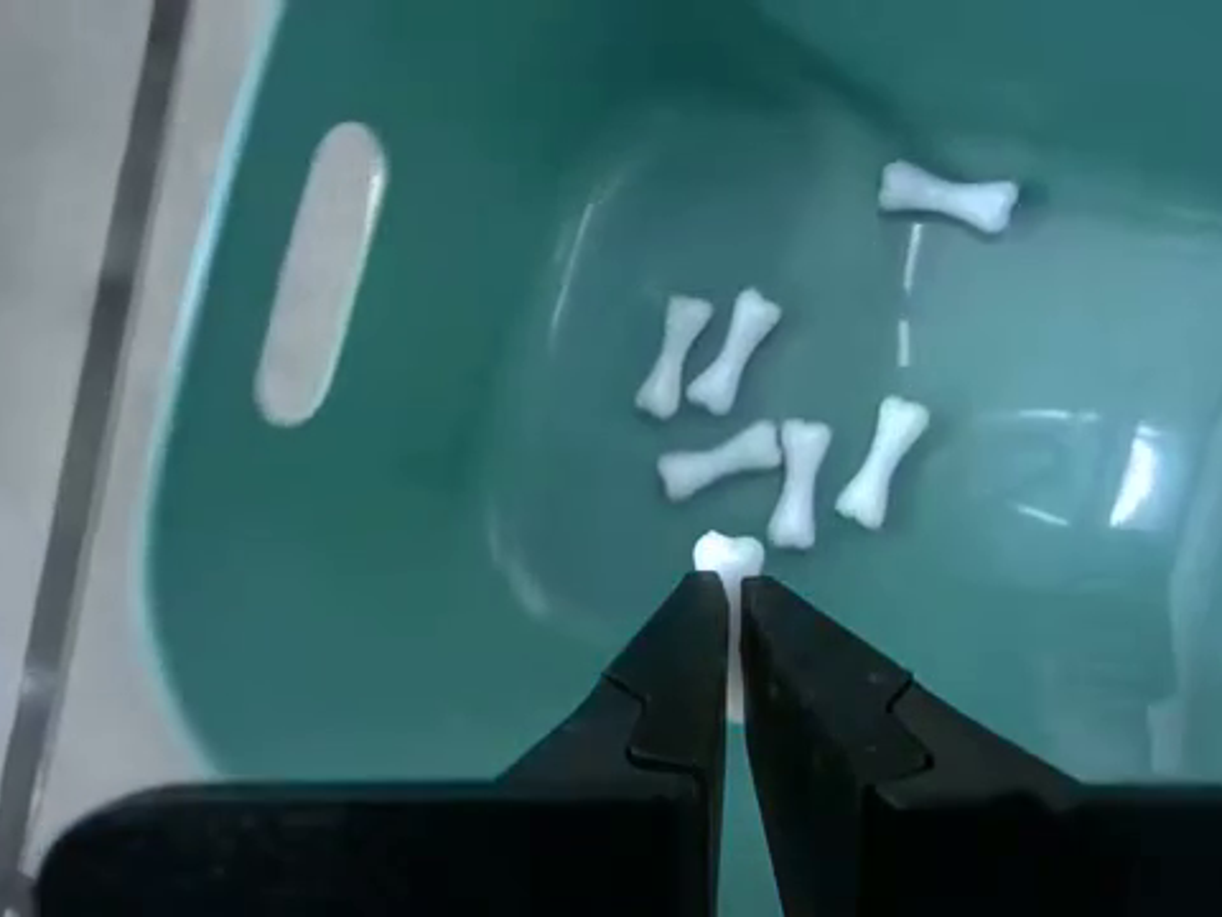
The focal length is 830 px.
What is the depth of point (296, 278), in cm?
12.7
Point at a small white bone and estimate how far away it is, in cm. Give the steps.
Location: (902, 416)
Edge pixels: (855, 522), (909, 404)
Apparent size = √((909 - 855)² + (522 - 404)²) = 130 px
Real size ≈ 2.5 cm
Depth = focal length × real size / apparent size = 830 × 2.5 / 130 = 16.0 cm
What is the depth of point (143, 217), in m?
0.21
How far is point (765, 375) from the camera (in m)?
0.17
